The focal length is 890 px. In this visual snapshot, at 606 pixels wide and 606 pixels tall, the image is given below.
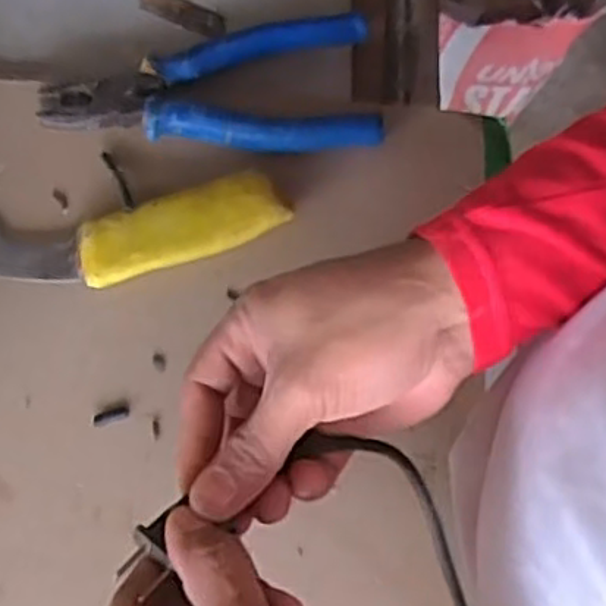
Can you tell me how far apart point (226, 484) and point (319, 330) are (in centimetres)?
6.6

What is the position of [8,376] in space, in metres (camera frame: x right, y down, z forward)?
(-0.147, 0.035, 0.447)

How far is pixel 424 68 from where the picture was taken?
537 millimetres

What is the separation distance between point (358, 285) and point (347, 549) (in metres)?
0.162

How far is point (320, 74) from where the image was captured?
0.507 metres

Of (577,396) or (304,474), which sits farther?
(304,474)

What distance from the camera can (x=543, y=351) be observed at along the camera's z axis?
0.350m

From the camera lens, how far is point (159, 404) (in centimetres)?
45.0

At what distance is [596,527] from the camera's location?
0.899 ft

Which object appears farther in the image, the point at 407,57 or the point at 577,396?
the point at 407,57

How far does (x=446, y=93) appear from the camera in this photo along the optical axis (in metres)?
1.124

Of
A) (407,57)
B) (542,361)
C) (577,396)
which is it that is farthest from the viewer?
(407,57)

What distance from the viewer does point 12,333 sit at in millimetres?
453

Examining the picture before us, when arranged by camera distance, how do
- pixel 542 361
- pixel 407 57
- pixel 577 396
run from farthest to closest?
pixel 407 57 → pixel 542 361 → pixel 577 396

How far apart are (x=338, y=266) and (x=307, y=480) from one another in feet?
0.291

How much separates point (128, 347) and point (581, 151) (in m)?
0.243

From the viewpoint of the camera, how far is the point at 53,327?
45.5 centimetres

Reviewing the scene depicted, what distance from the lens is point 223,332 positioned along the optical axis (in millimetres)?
359

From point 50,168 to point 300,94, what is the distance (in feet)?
0.471

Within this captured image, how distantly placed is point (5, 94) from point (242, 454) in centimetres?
27.5

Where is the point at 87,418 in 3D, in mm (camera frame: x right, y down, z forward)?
(-106, 56, 446)

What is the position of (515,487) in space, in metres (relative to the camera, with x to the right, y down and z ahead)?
(0.076, 0.065, 0.334)
